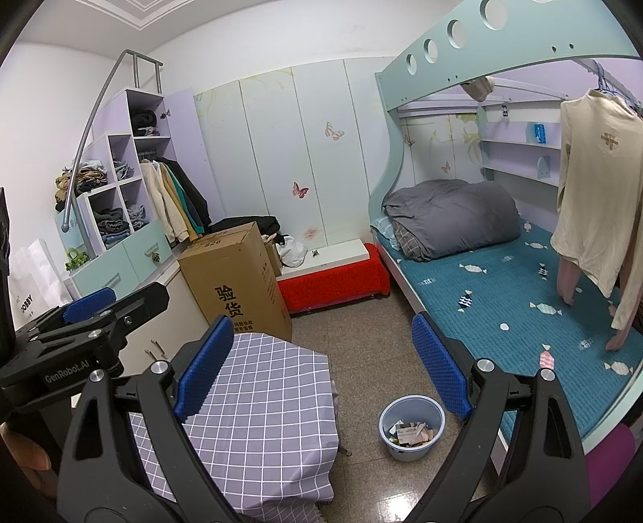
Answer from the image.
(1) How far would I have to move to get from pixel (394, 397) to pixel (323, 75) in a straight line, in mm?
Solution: About 2116 mm, straight-line.
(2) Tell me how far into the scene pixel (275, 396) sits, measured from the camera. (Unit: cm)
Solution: 48.5 cm from the camera.
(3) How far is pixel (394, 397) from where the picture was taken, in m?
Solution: That's 1.053 m.
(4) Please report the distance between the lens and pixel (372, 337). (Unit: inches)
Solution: 59.4 in, roughly.
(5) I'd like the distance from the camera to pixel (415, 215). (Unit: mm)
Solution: Roughly 1439 mm from the viewpoint.
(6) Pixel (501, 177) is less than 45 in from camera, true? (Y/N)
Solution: N
